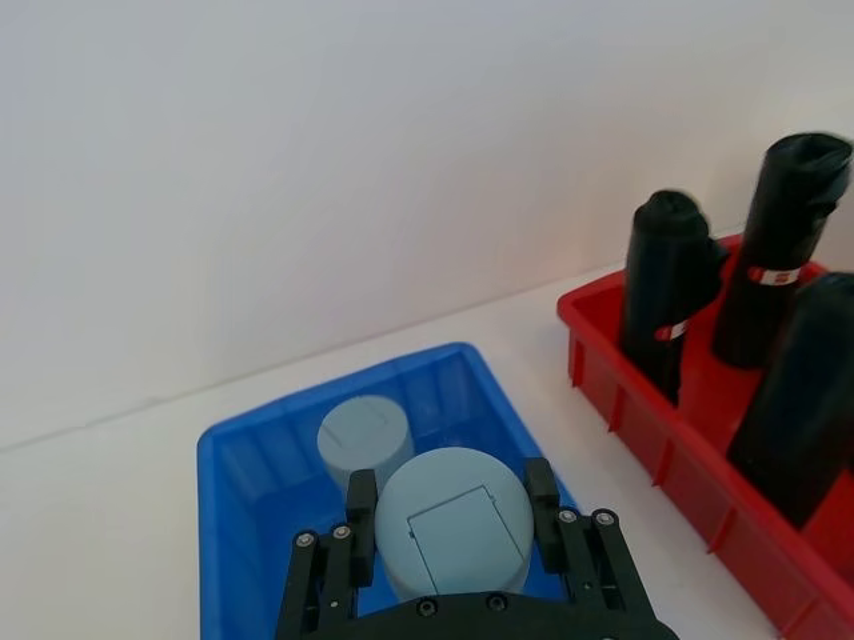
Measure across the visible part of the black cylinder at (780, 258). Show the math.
Physical size ≈ 15.8 cm
Endpoints: (748, 367), (817, 134)
Apparent size = sqrt((817 - 748)^2 + (367 - 134)^2) = 243 px
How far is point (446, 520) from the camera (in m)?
0.17
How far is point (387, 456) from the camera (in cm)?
26.0
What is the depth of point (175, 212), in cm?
33.8
